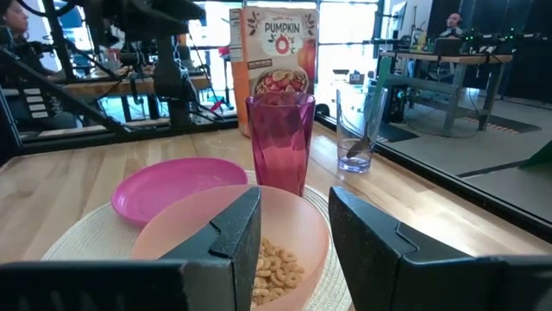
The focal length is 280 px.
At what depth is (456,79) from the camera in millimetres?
2853

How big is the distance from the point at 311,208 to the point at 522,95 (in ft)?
15.767

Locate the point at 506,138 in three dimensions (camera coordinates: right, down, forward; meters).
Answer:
(2.477, -0.178, 2.961)

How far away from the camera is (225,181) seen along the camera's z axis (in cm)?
45.7

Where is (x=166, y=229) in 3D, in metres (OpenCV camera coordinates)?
(-0.112, 0.077, 0.289)

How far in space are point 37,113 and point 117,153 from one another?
139.1 cm

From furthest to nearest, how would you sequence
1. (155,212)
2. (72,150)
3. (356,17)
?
(356,17), (72,150), (155,212)

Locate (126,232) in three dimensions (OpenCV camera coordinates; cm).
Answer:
(-18.5, 9.6, 34.6)

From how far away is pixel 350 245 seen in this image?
83 millimetres

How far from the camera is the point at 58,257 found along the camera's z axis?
30.4 centimetres

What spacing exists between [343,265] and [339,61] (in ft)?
15.882

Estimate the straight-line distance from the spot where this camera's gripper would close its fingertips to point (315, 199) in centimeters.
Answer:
31.6

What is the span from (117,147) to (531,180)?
2.812 m

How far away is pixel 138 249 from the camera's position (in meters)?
0.245

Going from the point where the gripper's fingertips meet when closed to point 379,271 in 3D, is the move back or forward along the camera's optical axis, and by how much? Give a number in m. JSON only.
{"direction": "back", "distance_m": 0.042}

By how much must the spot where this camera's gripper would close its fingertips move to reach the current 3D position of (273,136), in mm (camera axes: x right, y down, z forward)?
(-12, -41, 222)

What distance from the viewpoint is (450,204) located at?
40.5cm

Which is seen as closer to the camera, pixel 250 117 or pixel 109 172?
pixel 250 117

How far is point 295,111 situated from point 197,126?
470mm

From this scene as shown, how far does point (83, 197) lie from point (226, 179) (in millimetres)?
218

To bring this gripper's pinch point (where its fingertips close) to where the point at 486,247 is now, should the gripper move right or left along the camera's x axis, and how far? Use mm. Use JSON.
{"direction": "right", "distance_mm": 234}

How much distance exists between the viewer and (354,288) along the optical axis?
8.2 centimetres

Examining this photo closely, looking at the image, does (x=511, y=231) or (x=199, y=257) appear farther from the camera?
(x=511, y=231)

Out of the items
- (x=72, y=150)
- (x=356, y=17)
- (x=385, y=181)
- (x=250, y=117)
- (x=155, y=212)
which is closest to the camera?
(x=250, y=117)

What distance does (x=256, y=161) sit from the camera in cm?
36.6

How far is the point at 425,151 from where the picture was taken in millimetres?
2700

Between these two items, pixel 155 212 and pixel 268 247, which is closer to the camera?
pixel 268 247
